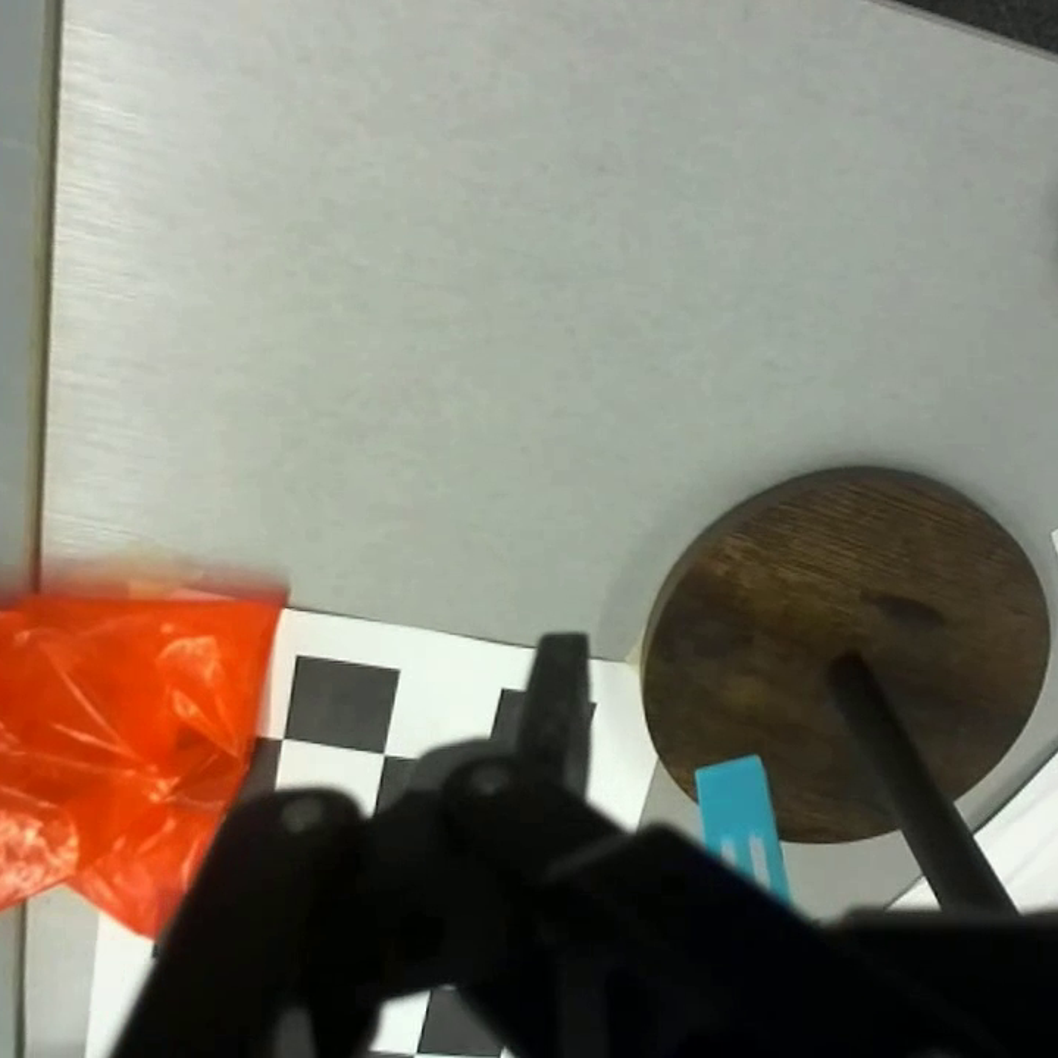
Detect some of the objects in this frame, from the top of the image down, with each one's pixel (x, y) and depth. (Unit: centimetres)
1. round wooden stand: [900, 570]; 41.5 cm
2. white paper sheet: [448, 688]; 43.3 cm

